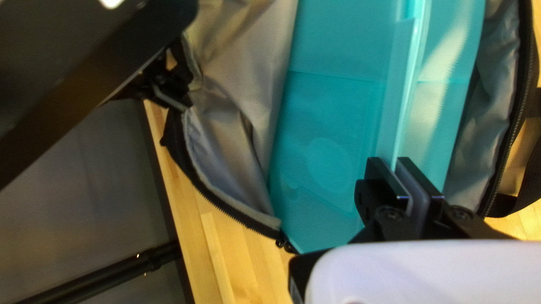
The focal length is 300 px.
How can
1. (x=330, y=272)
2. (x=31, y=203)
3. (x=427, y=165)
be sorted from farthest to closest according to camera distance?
(x=31, y=203), (x=427, y=165), (x=330, y=272)

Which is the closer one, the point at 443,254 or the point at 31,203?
the point at 443,254

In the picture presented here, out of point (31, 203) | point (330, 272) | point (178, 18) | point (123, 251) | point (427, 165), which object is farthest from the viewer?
point (123, 251)

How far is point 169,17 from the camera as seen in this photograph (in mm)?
110

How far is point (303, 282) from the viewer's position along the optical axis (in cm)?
9.3

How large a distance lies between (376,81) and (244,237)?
35.6 cm

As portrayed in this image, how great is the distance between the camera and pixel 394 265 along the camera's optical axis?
0.074 m

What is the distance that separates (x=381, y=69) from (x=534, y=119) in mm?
209

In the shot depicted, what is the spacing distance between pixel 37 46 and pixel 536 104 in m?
0.351

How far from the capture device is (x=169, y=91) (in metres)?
0.268

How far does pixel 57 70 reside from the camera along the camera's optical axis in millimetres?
104

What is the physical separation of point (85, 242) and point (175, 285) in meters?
0.214

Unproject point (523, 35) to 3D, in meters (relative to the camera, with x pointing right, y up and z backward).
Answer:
(0.176, 0.085, -0.204)

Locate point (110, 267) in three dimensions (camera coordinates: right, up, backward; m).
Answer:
(-0.298, -0.206, -0.556)

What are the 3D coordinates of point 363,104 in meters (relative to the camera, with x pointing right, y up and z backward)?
(0.053, 0.030, -0.167)

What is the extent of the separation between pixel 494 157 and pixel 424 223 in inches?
5.26

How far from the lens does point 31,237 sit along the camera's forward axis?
0.484m

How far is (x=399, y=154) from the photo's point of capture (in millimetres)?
142

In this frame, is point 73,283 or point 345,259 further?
point 73,283

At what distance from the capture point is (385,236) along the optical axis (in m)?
0.103

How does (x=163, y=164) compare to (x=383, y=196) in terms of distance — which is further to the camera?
(x=163, y=164)

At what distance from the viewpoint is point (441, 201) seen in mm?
118
